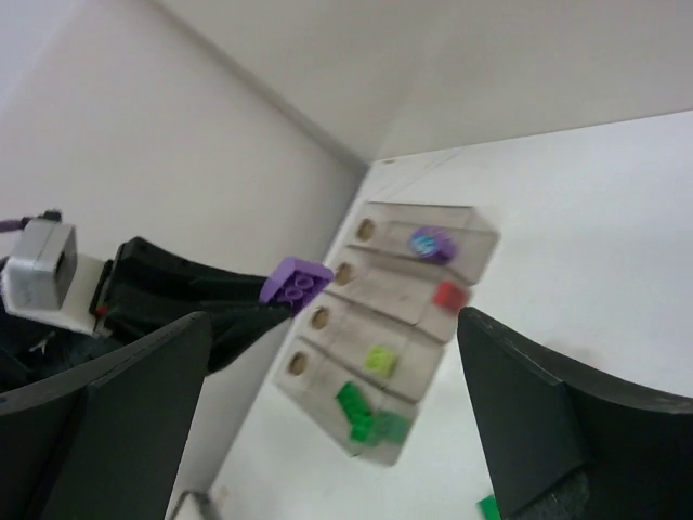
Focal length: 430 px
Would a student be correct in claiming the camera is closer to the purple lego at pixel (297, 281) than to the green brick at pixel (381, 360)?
Yes.

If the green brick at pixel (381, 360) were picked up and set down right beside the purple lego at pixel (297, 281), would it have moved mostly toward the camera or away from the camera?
Toward the camera.

